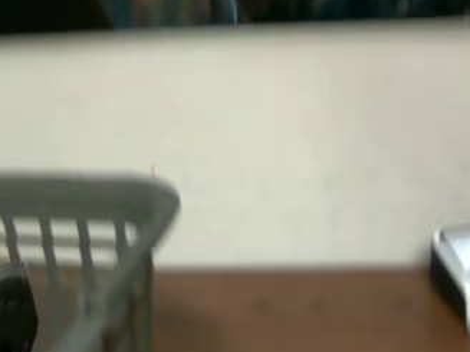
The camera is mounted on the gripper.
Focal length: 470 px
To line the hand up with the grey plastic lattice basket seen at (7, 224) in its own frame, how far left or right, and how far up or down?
21.8 centimetres to the left, then 17.6 centimetres down
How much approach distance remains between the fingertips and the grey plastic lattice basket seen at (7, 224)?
26.2 centimetres
